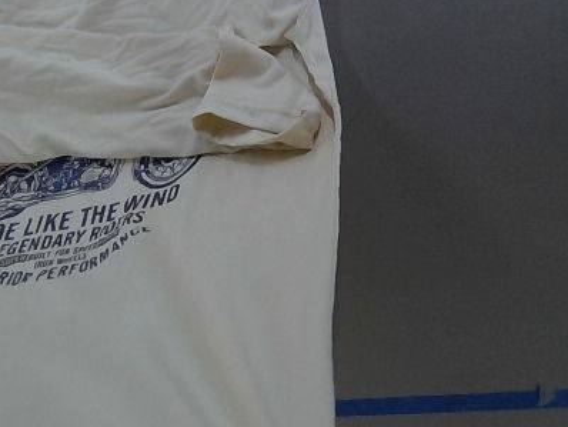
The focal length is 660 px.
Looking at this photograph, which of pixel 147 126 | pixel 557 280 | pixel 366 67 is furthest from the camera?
pixel 147 126

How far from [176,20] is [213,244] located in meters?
0.18

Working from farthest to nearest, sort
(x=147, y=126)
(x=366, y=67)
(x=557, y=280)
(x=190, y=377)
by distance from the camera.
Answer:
(x=147, y=126) → (x=366, y=67) → (x=557, y=280) → (x=190, y=377)

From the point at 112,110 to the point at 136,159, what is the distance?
1.71 inches

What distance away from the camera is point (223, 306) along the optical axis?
36.5cm

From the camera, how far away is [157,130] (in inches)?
18.19

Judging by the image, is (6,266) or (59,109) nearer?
(6,266)

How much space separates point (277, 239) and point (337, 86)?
0.12 m

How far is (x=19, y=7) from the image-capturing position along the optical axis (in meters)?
0.50

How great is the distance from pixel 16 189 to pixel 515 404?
1.197 feet

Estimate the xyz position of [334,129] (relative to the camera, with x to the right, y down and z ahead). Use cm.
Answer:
(3.3, -5.4, 42.5)

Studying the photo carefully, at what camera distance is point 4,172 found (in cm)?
48.7

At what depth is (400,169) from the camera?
42.1 cm

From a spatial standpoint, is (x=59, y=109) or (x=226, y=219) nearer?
(x=226, y=219)

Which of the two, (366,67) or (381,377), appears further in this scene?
(366,67)

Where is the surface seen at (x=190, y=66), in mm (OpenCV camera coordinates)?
(-66, -104, 462)

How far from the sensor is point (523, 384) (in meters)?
0.39

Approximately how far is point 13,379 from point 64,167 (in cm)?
15.4

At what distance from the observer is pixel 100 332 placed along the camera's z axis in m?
0.39

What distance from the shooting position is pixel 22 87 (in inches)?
19.37

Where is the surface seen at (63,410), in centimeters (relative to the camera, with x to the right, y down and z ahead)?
(-12.3, 11.0, 36.6)

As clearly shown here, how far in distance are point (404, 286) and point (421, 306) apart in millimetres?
16

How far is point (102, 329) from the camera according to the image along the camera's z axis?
1.279ft
